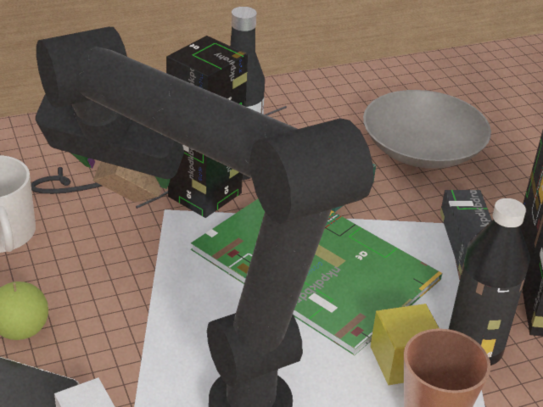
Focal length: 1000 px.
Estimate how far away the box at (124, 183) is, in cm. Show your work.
Actual size ~ 8.1 cm
Edges: (95, 175), (158, 193)
Apparent size = sqrt((158 - 95)**2 + (193 - 175)**2) = 66 px
Depth = focal length * actual size / apparent size = 1000 * 8.1 / 66 = 122.7 cm
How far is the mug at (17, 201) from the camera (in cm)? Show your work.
Actual size ~ 10.5 cm
Edges: (17, 159), (17, 247)
Apparent size = 247 - 159 = 88 px
Depth = focal length * actual size / apparent size = 1000 * 10.5 / 88 = 119.3 cm
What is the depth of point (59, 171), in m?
1.303
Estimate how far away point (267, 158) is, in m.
0.717
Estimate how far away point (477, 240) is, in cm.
100.9
